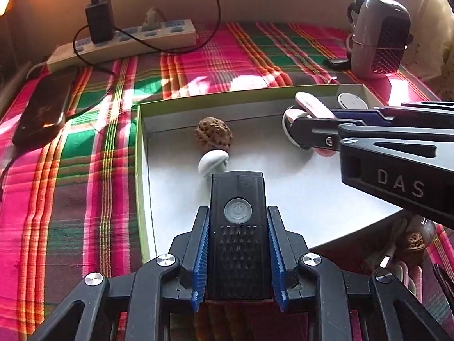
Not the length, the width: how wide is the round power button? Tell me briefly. Maybe 1.3 centimetres.
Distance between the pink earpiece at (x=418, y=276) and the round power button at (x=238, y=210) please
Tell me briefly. About 14.9 centimetres, straight-line.
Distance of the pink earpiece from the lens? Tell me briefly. Looks like 12.3 centimetres.
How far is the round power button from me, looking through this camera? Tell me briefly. Depth: 10.8 centimetres.
